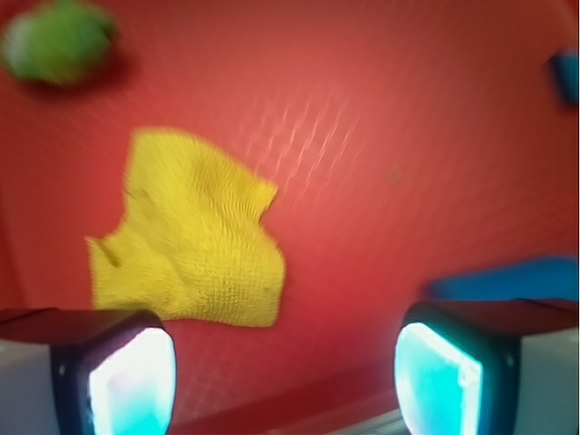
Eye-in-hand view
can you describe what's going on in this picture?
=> a gripper with two glowing, bluish-green fingertips is over a red surface with a crumpled yellow cloth on it. there's a blurry green object in the top left corner and some blue things along the right side. nothing seems to be held between the fingers.
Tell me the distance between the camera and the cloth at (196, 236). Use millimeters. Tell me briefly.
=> Depth: 160 mm.
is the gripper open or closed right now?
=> it's open
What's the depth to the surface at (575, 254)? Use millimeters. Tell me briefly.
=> The surface at (575, 254) sits about 166 mm away.
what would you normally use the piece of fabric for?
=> wiping or cleaning things
